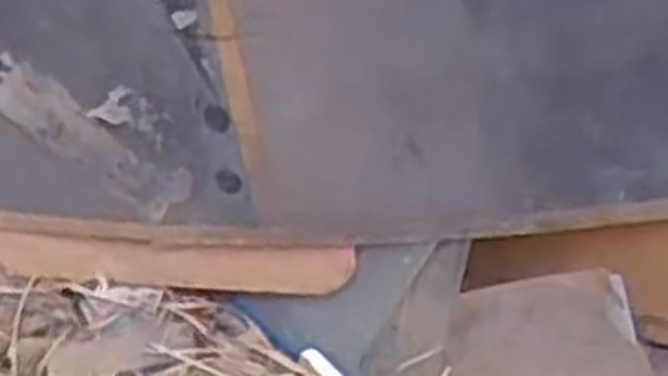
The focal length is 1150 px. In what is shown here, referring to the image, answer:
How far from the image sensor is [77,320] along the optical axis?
1169 mm

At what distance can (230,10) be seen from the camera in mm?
983

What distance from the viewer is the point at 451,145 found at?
3.286 feet

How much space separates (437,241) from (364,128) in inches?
5.27

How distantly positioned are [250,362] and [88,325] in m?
0.17

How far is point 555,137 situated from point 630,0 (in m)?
0.14

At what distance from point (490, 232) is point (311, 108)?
0.20 metres

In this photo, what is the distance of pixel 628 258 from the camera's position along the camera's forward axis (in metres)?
1.12

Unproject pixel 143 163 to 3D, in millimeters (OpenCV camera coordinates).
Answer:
(-182, -23, 1111)

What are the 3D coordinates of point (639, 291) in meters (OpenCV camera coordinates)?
(0.305, 0.103, 1.136)

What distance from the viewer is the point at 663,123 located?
0.99 m

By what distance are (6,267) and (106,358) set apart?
194mm

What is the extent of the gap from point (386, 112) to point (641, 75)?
0.704 ft

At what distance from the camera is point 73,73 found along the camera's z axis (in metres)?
1.11

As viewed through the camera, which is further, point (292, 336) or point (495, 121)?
point (292, 336)

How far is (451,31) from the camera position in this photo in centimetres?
94.6

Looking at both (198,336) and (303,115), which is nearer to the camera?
(303,115)

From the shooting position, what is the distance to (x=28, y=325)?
3.776 ft

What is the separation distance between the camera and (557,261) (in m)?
1.07

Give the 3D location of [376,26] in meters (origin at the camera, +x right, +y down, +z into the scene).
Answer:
(0.036, -0.134, 0.955)
